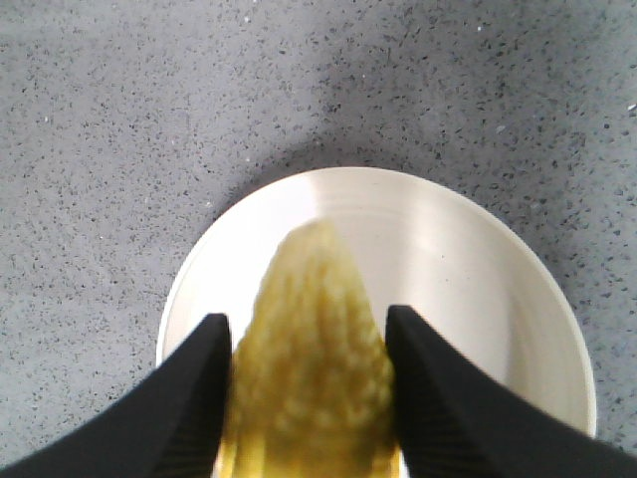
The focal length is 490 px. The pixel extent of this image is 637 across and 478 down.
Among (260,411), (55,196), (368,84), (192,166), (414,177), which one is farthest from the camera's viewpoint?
(55,196)

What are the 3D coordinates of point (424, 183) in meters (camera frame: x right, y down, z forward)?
(0.046, -0.013, 0.197)

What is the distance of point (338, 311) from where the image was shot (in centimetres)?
10.0

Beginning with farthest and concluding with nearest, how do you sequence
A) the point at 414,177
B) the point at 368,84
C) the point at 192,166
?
the point at 192,166
the point at 368,84
the point at 414,177

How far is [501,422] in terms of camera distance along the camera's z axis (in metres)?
0.071

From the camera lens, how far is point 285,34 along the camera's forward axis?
0.246 metres

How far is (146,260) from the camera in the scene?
0.268 m

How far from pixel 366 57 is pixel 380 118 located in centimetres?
3.0

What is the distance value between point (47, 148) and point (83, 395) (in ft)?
0.473

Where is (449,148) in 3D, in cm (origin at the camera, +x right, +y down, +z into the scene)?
(6.2, -3.0, 22.0)

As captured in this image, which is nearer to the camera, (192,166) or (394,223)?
(394,223)

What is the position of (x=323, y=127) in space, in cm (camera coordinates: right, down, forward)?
(0.7, -4.2, 23.8)

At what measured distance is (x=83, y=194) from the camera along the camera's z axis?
11.11 inches

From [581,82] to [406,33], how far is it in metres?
0.077

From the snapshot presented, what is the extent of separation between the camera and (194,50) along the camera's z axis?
26.2 cm

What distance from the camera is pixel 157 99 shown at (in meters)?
0.268

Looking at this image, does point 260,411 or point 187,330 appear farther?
point 187,330

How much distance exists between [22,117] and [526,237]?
286mm

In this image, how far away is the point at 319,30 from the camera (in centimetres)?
24.1

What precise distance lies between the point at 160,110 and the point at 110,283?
100 millimetres

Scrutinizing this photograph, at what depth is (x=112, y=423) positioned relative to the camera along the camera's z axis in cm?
7.3

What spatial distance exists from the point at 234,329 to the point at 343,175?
0.095 metres
